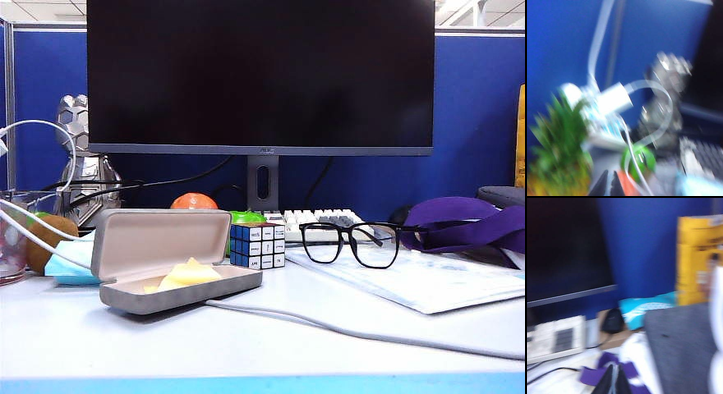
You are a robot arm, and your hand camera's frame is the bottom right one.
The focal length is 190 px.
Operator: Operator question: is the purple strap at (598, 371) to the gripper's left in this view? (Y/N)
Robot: Y
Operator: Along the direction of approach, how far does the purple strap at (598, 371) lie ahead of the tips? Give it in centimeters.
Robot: 18.2
